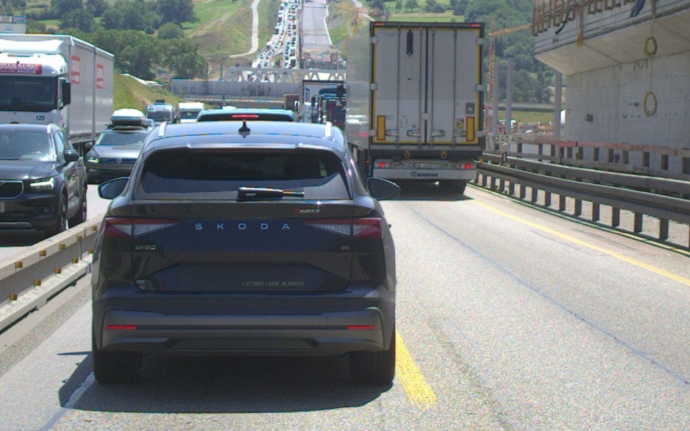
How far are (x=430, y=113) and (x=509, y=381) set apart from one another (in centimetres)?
3111

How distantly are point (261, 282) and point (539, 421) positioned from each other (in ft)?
5.51

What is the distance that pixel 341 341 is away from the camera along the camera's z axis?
10337mm

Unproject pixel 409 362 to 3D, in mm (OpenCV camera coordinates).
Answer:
(436, 985, 12897)

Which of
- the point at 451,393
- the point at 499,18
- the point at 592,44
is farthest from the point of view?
the point at 592,44

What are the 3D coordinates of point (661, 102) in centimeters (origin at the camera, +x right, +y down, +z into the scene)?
(704, -251, 4231)

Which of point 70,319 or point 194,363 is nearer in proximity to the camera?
point 194,363

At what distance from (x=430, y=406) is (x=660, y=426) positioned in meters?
1.31

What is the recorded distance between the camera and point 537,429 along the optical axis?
10039mm

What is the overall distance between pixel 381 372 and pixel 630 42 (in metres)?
40.0

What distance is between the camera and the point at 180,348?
10305 mm

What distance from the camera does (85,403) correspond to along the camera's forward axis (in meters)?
11.1

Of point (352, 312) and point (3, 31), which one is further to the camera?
point (3, 31)

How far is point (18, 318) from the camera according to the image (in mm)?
14590

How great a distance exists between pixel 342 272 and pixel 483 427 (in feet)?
3.88

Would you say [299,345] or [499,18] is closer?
[299,345]

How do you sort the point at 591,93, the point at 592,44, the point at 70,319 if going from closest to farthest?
the point at 70,319 < the point at 592,44 < the point at 591,93

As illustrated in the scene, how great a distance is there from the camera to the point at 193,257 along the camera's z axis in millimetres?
10341

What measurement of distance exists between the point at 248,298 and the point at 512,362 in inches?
125

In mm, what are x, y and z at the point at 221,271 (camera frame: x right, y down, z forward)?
(-671, 302, 10319)

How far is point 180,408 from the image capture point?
1064 cm

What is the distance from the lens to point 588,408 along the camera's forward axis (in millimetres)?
10848

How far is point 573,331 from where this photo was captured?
1511 centimetres
